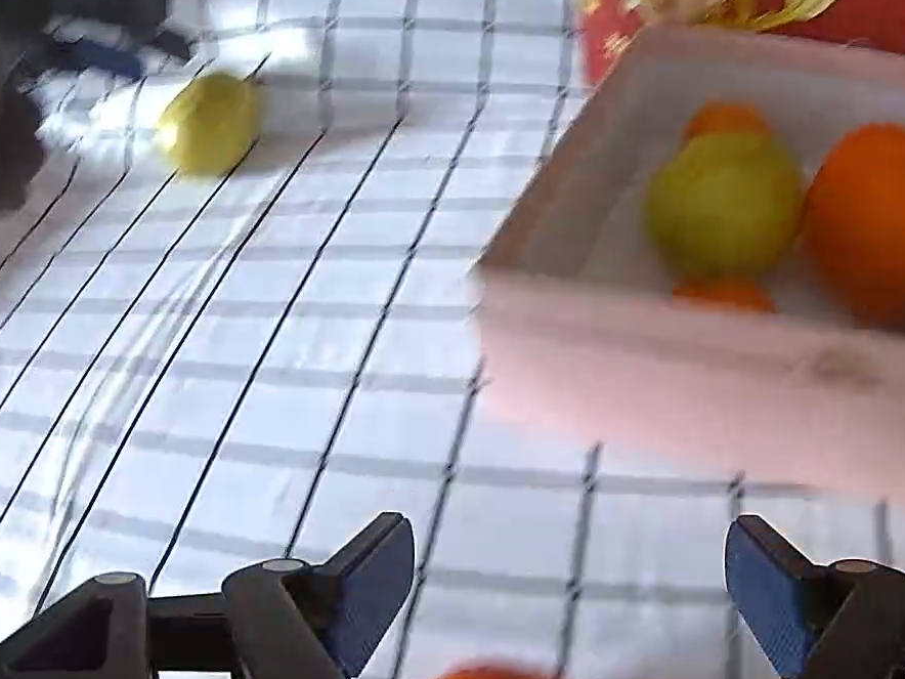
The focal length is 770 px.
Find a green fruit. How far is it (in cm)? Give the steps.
Location: (725, 205)
Opposite edges: (645, 205), (802, 205)
Span in pixels = 802 − 645 = 157 px
Actual span ≈ 5.9 cm
Distance from the camera = focal length × actual span / span in pixels = 770 × 5.9 / 157 = 28.9 cm
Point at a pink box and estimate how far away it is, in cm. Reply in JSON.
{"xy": [589, 344], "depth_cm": 22.2}
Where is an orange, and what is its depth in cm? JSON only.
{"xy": [891, 214], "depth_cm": 24.7}
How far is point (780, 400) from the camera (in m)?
0.212
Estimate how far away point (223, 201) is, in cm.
39.7
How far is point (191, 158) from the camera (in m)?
0.391
